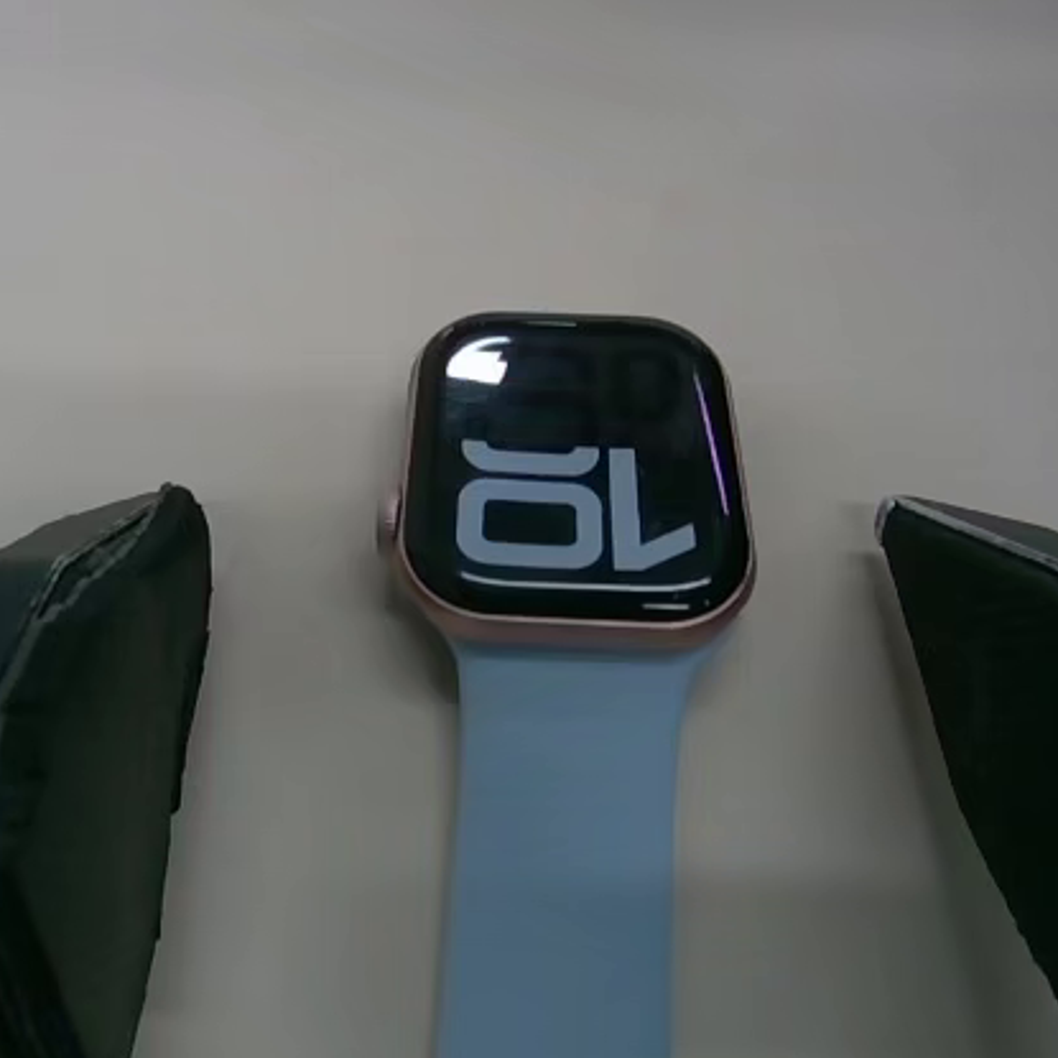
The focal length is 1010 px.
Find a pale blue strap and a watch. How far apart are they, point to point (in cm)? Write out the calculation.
Pale blue strap: pixel (564, 791), depth ~ 9.6 cm
Watch: pixel (564, 523), depth ~ 9.9 cm
Offset across the image ~ 2.6 cm
Depth offset = 9.9 - 9.6 = 0.3 cm
Total distance = sqrt(offset across the image**2 + depth offset**2) = sqrt(2.6**2 + 0.3**2) = 2.6 cm
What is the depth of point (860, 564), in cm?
11.1
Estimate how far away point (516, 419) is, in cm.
10.5
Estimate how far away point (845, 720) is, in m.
0.10
